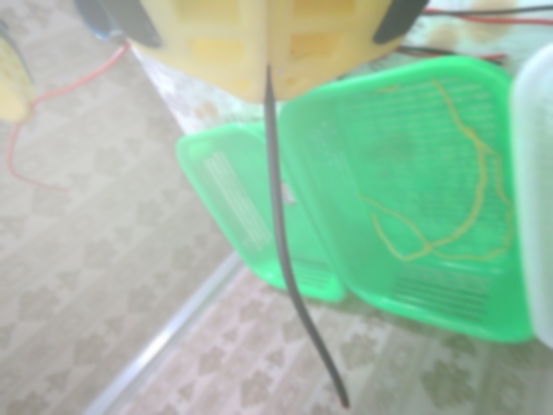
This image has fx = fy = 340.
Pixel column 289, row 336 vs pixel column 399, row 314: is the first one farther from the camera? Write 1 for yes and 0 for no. 1
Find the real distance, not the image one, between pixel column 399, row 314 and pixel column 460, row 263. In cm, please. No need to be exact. 12 cm
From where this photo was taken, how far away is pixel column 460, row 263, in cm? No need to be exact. 51 cm
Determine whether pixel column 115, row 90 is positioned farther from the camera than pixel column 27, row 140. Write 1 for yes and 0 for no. 1
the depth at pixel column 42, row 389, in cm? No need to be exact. 63 cm
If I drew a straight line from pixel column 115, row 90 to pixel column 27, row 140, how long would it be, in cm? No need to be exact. 20 cm
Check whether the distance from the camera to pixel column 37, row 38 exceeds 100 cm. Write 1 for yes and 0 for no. 0
